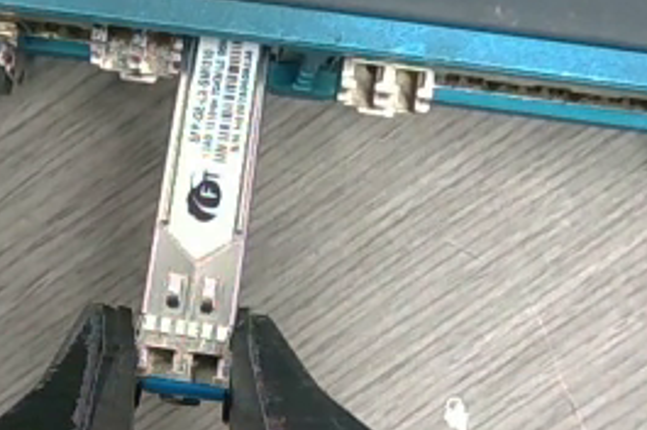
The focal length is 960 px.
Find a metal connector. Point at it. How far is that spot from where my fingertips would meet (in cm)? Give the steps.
Where the fingertips would meet: pixel (181, 340), depth: about 14.9 cm
Metal connector: pixel (208, 179), depth: about 13.8 cm
Forward = object depth - fingertip depth = 13.8 - 14.9 = -1.1 cm
Right of the fingertips: about 0.4 cm
Down from the fingertips: about -2.4 cm
Total distance = sqrt(forward^2 + right^2 + down^2) = sqrt((-1.1)^2 + 0.4^2 + (-2.4)^2) = 2.7 cm
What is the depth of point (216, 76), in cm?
14.0
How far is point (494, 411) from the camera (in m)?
0.172
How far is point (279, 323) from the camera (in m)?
0.174
